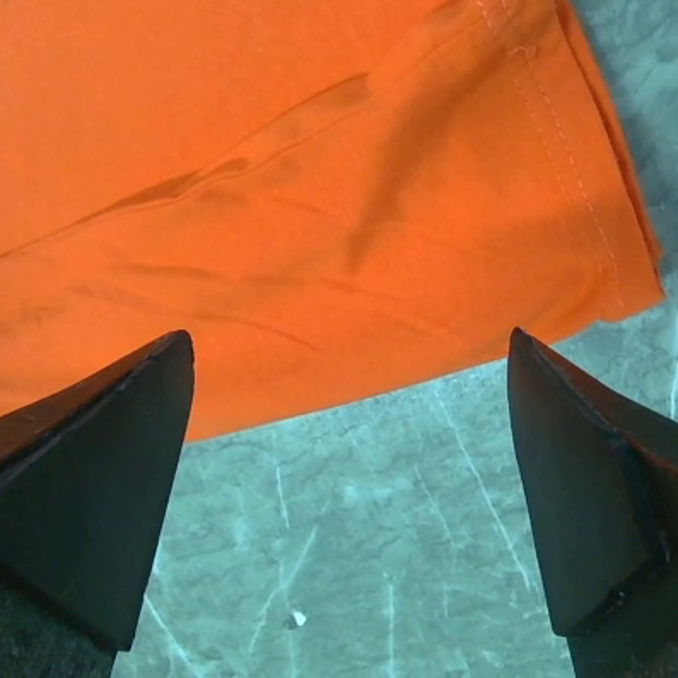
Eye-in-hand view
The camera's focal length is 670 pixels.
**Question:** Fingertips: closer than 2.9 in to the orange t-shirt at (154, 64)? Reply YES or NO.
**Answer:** NO

